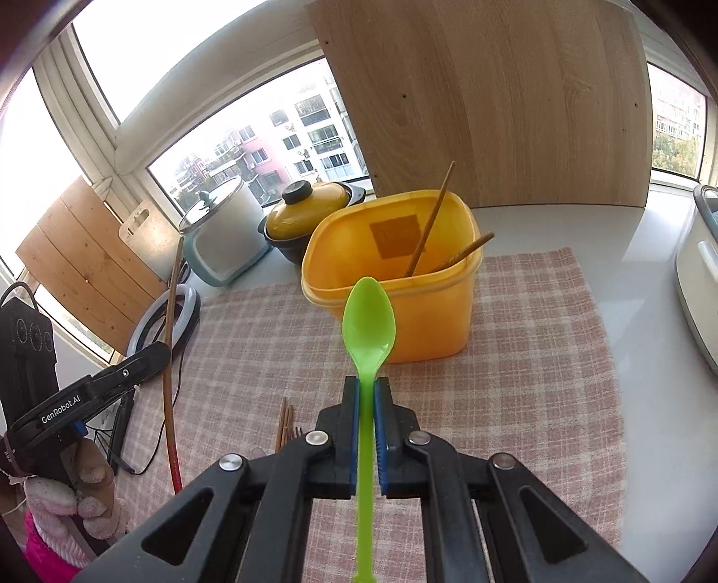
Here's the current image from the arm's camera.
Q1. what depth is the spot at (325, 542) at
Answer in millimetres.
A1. Roughly 204 millimetres from the viewpoint.

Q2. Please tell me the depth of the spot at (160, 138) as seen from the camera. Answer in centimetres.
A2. Looks like 40.6 centimetres.

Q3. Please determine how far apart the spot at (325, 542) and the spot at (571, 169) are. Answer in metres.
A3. roughly 0.616 metres

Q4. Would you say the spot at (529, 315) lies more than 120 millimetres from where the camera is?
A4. yes

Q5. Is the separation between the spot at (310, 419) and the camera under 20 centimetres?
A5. no

